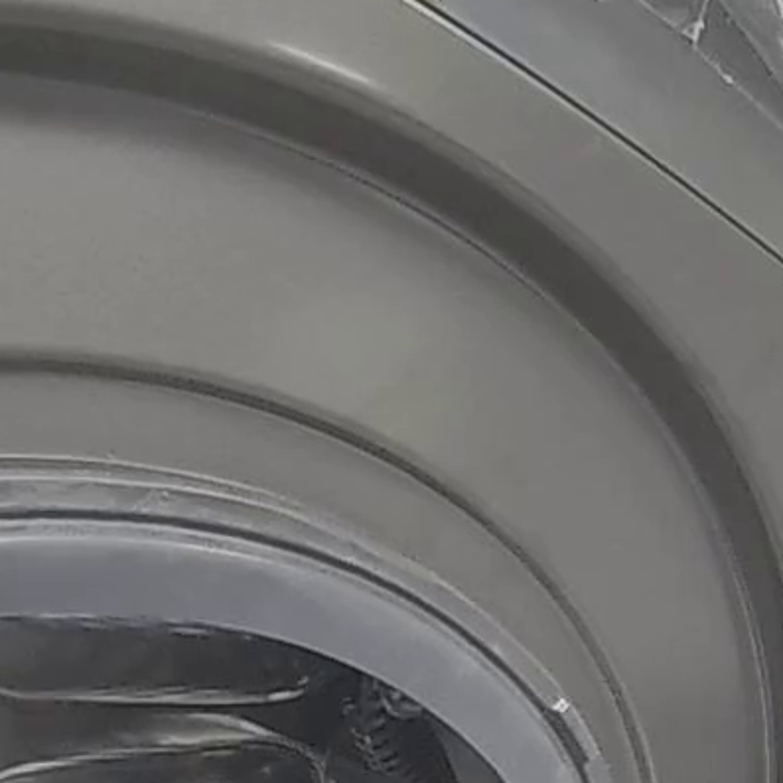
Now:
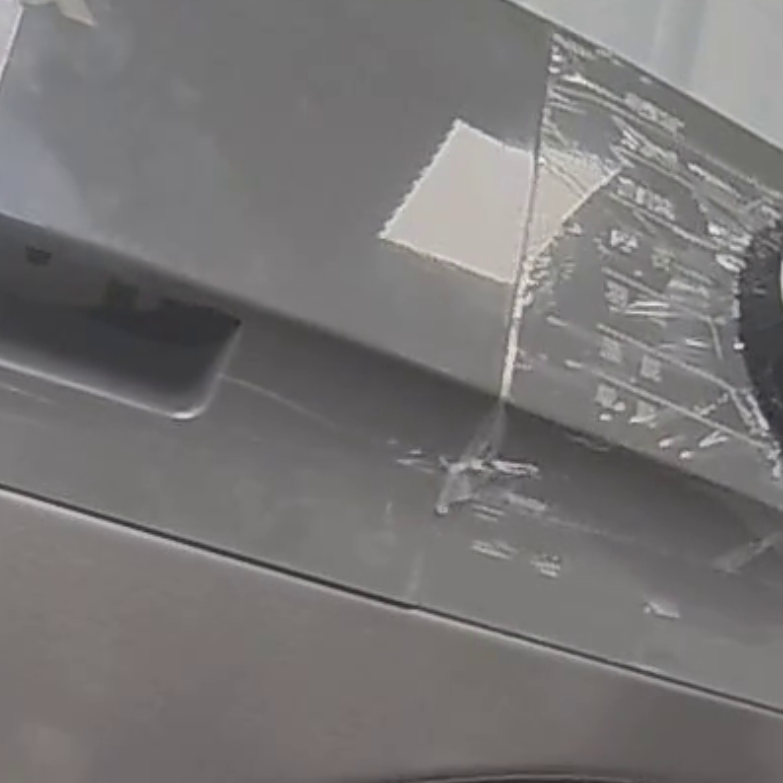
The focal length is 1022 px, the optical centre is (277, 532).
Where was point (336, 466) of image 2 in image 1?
out of view
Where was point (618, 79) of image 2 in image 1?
out of view
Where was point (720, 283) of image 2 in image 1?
out of view
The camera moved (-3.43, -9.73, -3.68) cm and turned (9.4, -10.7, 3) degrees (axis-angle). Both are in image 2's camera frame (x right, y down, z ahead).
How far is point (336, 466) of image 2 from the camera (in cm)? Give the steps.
In image 1: out of view, so can't triangulate
Depth by eye ≈ 18.0 cm
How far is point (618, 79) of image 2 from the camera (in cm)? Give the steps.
In image 1: out of view, so can't triangulate
Depth by eye ≈ 20.1 cm
